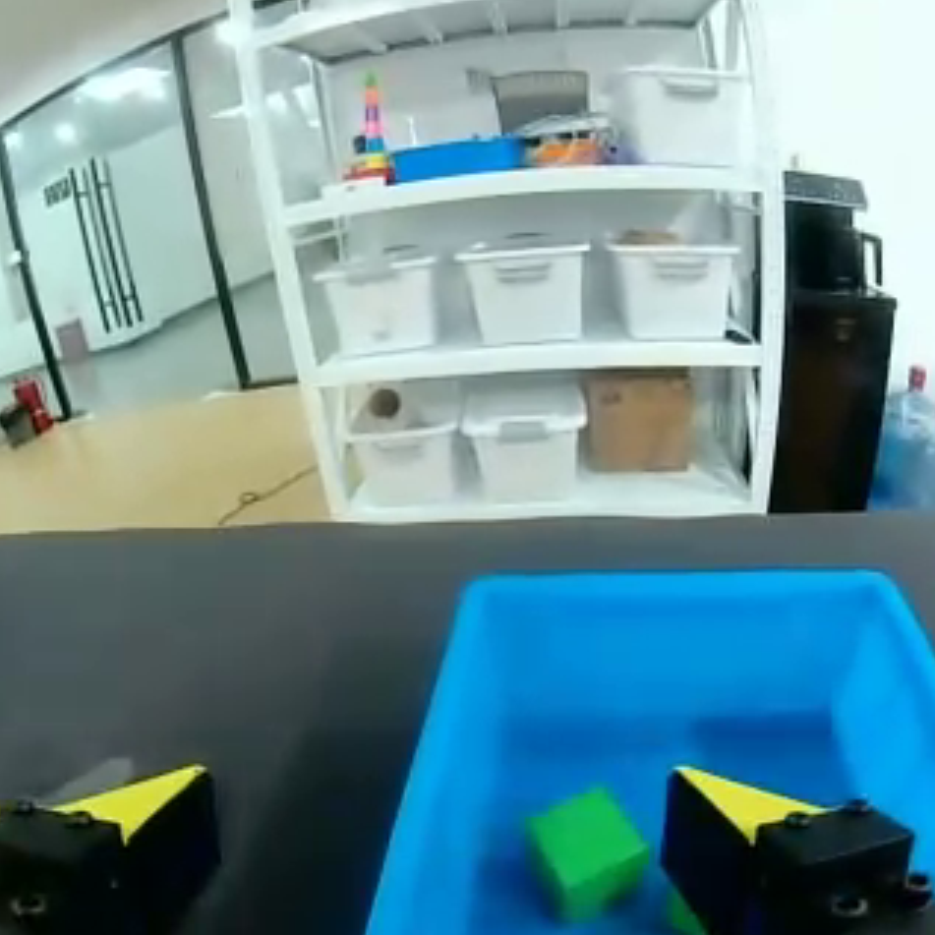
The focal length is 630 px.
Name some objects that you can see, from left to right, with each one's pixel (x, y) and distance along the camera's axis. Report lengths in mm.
- white plastic storage box: [381, 305], 1347 mm
- white plastic storage box: [402, 440], 1484 mm
- blue plastic bin: [467, 154], 1158 mm
- white plastic storage box: [523, 435], 1439 mm
- white plastic storage box: [529, 287], 1262 mm
- green cube: [588, 853], 176 mm
- cardboard box: [638, 420], 1508 mm
- white plastic storage box: [665, 290], 1213 mm
- white plastic storage box: [668, 116], 998 mm

